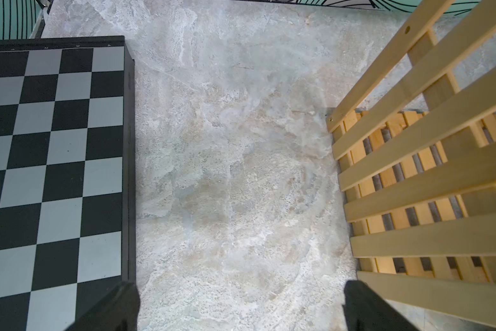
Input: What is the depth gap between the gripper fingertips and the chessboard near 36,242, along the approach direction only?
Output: 80 millimetres.
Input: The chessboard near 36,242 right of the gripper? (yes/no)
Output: No.
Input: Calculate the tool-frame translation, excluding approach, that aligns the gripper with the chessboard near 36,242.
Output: Left by 180 millimetres and down by 52 millimetres.
